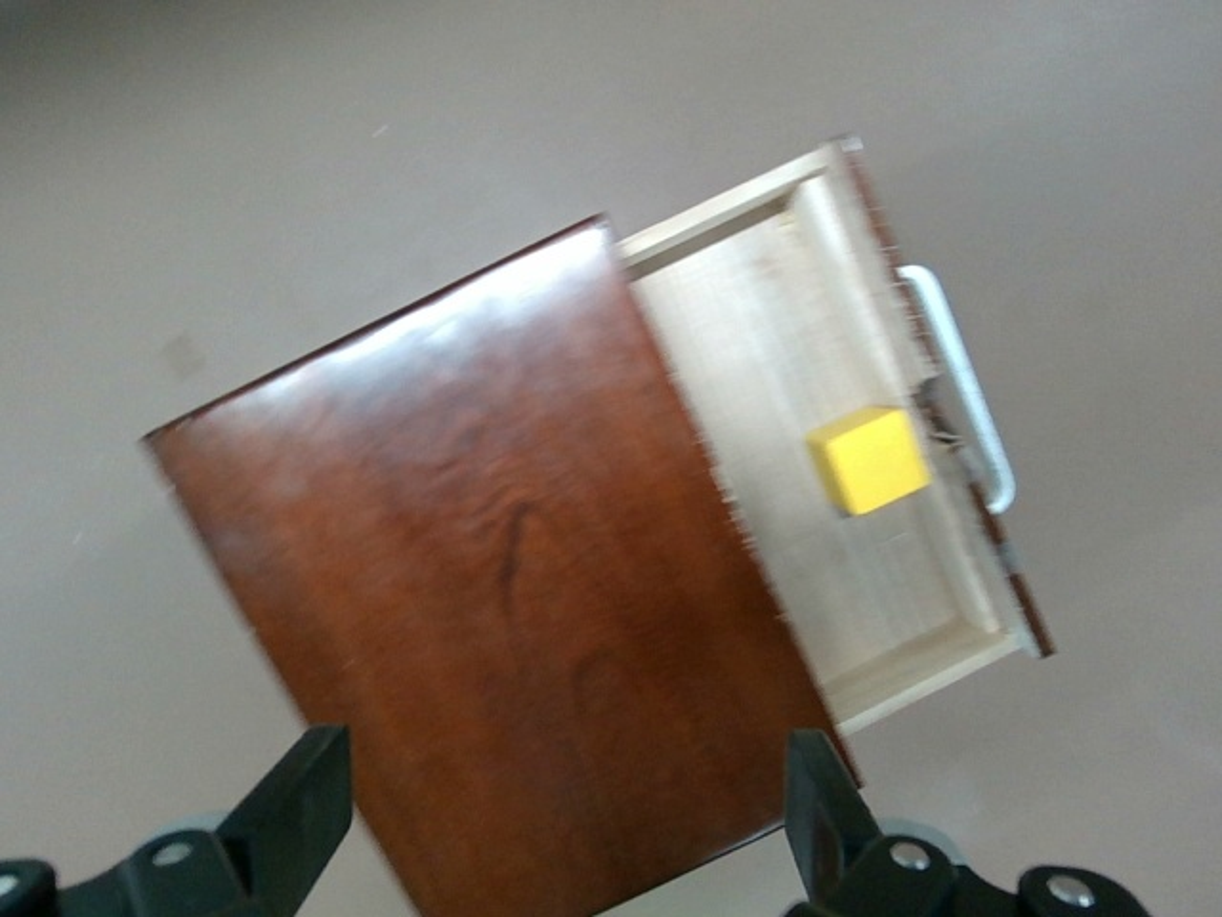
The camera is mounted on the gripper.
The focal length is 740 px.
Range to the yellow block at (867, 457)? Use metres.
0.433 m
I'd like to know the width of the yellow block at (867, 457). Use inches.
2.4 in
